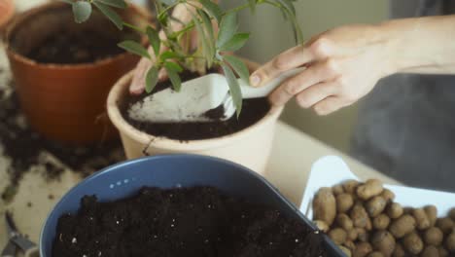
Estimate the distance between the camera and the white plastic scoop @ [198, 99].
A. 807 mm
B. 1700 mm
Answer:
A
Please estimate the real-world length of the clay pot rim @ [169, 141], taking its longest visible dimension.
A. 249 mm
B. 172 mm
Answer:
B
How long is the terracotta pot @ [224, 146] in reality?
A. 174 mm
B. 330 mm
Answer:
A
